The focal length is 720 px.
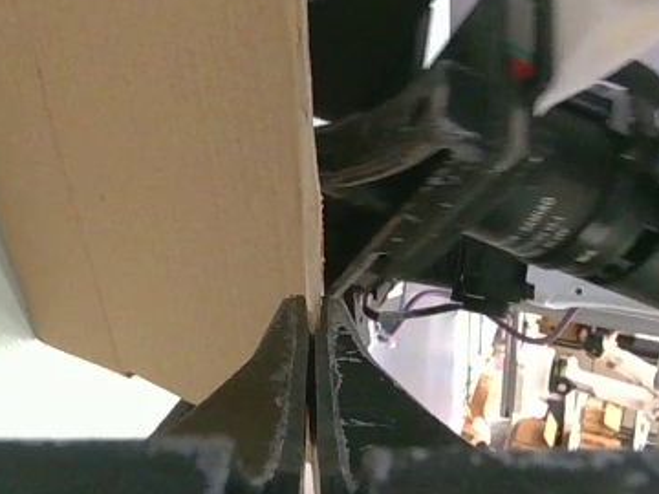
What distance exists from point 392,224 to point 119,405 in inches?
8.21

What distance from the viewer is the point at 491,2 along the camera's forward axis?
0.18 metres

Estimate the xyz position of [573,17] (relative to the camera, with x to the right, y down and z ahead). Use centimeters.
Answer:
(5.9, -5.5, 16.9)

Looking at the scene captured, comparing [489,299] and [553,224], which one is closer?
[553,224]

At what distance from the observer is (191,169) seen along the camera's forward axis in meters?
0.17

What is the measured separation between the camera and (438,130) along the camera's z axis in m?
0.15

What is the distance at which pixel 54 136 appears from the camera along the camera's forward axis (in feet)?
0.67

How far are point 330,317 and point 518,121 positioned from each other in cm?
6.7

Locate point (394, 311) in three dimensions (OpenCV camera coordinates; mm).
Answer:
(61, 61, 682)

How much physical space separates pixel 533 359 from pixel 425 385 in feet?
2.62

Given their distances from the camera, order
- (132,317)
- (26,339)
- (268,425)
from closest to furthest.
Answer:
(268,425)
(132,317)
(26,339)

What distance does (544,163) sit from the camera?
0.19 m

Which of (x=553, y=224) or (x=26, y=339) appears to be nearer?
(x=553, y=224)

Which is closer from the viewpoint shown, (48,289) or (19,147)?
(19,147)

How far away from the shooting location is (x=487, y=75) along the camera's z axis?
0.550 feet

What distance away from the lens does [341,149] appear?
0.18 metres

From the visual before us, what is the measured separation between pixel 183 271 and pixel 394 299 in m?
0.54

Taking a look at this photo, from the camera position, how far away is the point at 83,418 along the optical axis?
318 millimetres

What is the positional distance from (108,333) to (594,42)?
179mm

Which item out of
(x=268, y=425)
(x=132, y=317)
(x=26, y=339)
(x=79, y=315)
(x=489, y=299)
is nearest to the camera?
(x=268, y=425)

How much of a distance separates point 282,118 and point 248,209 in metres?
0.03

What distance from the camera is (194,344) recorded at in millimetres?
215

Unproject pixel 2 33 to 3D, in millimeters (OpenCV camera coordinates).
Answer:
(-90, -59, 192)
